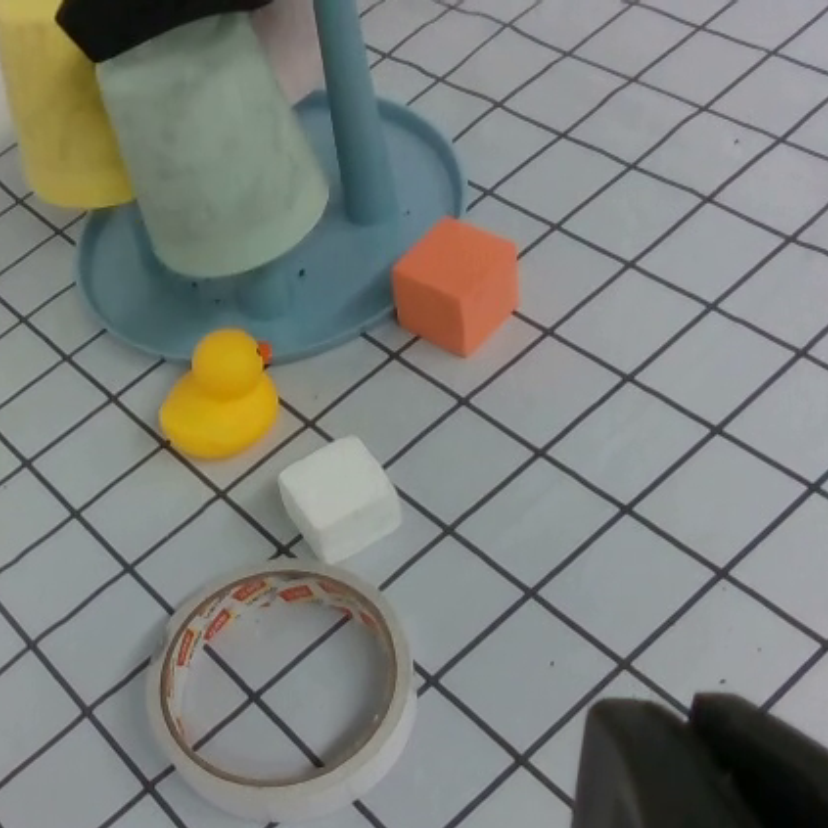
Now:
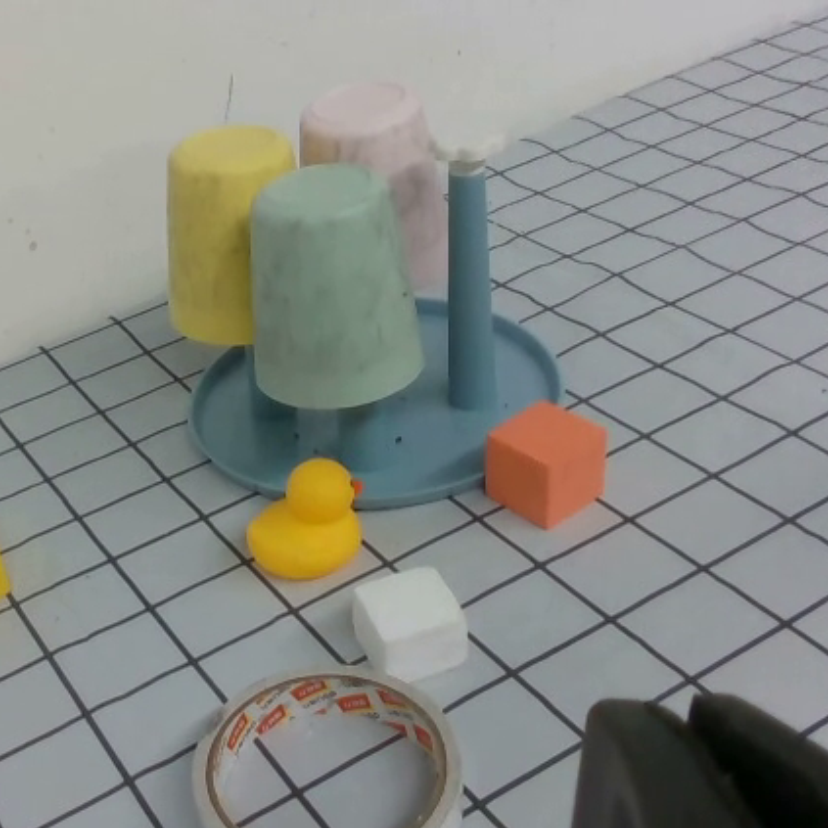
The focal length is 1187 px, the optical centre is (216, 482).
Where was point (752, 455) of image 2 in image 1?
[668, 232]
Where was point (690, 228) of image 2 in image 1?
out of view
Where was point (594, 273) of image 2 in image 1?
[482, 26]
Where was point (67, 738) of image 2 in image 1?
[17, 675]
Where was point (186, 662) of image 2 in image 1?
[122, 570]
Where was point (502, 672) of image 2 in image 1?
[438, 530]
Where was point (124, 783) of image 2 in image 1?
[82, 715]
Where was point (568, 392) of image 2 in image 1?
[471, 184]
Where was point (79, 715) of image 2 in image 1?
[24, 647]
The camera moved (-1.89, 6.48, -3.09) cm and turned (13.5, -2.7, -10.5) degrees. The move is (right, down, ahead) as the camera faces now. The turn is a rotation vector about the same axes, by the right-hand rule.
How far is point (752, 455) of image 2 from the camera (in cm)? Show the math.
Same point in image 1: (668, 232)
Lens distortion: small
Without the rotation = (668, 232) rotated by (-13.5, 2.7, 10.5) degrees = (740, 603)
Disparity in y = 603 - 455 = 148 px
Pixels from centre = 603 - 482 = 121 px
Depth = (focal length * move down - pixels from centre * move ahead) / disparity = (1187 * 6.48 - 121 * (-3.09)) / 148 = (7691.76 - (-373.89)) / 148 = 8065.65 / 148 = 54.5 cm
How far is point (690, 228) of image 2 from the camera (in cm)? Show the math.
Same point in image 1: out of view, so can't triangulate
Depth by eye ~ 72.3 cm
